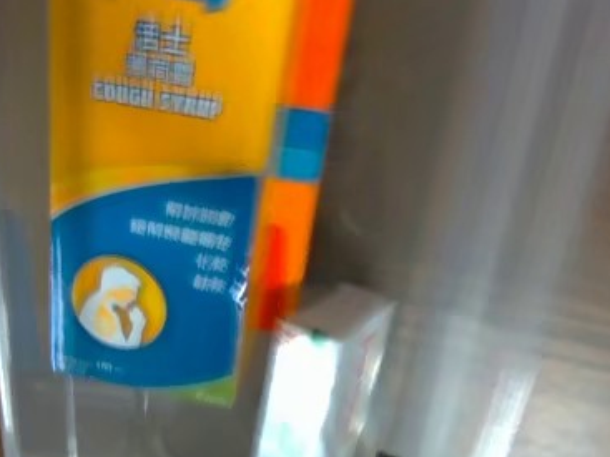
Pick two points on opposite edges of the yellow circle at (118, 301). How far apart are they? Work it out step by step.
Physical size ≈ 2.8 cm
Endpoints: (78, 271), (159, 332)
Apparent size = √((159 − 78)² + (332 − 271)²) = 101 px
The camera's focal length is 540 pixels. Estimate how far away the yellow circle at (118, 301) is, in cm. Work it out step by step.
Distance from the camera = focal length × physical size ÷ apparent size = 540 × 2.8 ÷ 101 = 15.0 cm
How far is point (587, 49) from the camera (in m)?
0.19
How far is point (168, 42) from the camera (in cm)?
12.5
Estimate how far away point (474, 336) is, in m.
0.23
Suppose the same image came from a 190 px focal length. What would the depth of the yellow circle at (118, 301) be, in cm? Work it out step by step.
Distance from the camera = focal length × physical size ÷ apparent size = 190 × 2.8 ÷ 101 = 5.3 cm
